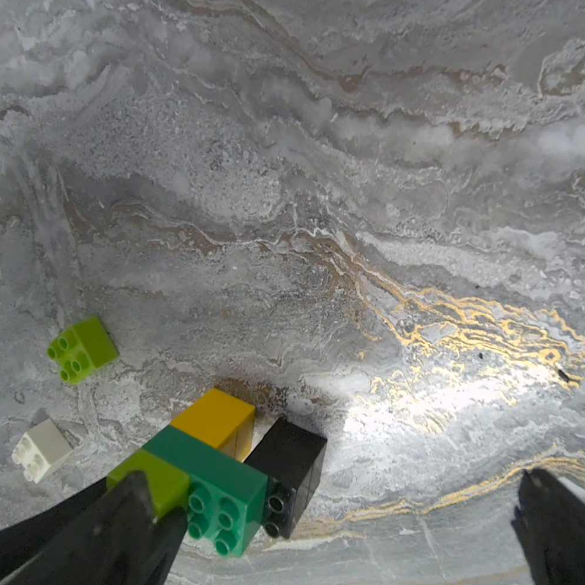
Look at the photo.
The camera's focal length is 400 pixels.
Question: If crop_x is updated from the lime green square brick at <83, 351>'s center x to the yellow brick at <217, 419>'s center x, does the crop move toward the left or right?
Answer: right

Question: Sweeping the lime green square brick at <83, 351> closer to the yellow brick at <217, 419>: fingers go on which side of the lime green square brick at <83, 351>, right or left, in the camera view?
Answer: left

